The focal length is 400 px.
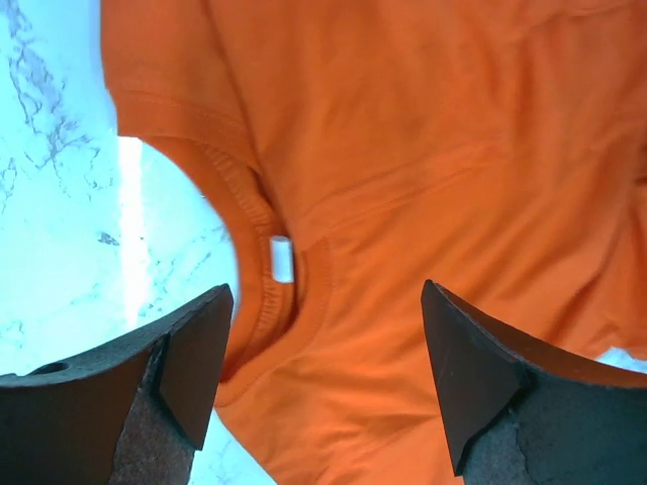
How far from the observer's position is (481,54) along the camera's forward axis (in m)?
0.23

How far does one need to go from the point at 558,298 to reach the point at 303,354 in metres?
0.22

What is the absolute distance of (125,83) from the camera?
0.616 ft

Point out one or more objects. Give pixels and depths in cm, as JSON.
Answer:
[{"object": "white label", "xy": [281, 258], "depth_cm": 23.1}]

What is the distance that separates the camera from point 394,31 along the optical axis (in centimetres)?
21.7

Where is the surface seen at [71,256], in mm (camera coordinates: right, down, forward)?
(-138, 6, 210)

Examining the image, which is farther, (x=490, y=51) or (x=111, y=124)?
(x=490, y=51)

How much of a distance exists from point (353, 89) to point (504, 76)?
10.1 cm

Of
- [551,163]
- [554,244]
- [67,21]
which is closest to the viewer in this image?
[67,21]

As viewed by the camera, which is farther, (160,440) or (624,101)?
(624,101)

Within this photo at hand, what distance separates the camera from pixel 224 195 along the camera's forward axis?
220 millimetres

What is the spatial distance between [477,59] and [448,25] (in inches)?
1.06

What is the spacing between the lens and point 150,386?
0.08 m

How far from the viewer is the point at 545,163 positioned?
27.7 centimetres

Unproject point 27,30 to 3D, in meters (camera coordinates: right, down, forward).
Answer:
(-0.135, -0.096, 0.176)

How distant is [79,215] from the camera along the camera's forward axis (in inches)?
8.09

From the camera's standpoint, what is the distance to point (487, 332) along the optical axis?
9.5cm

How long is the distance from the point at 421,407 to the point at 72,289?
26.3 cm
